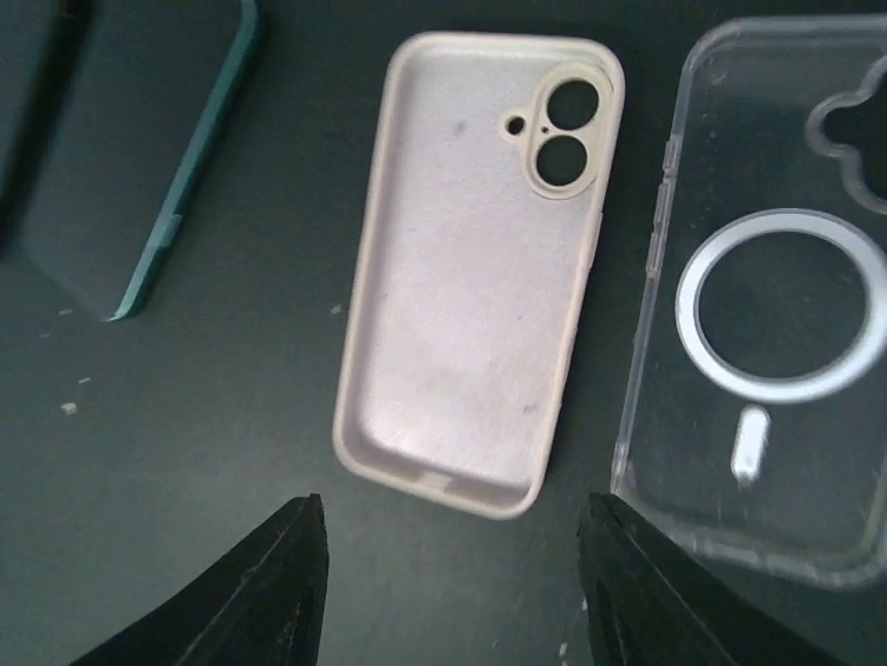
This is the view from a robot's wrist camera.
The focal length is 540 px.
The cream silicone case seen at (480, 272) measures 7.8 centimeters across.
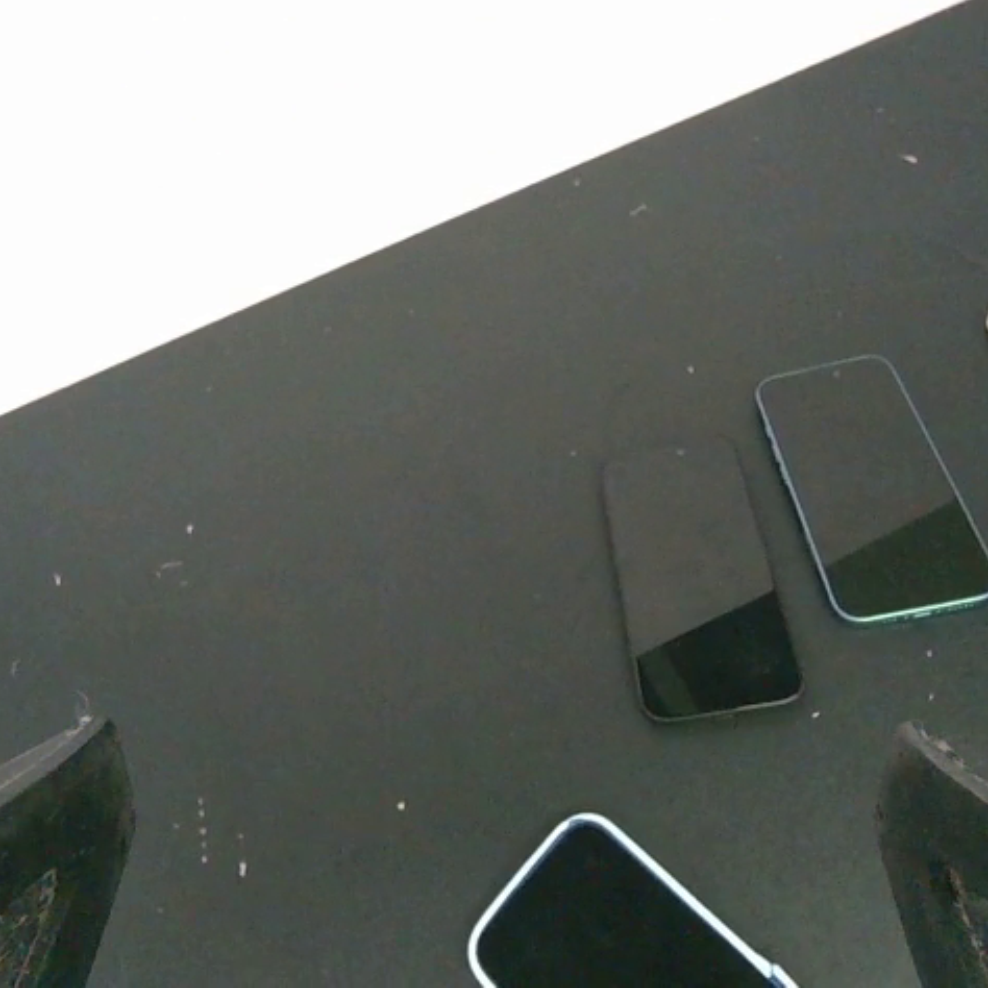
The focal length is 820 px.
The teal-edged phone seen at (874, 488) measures 7.4 centimeters across.
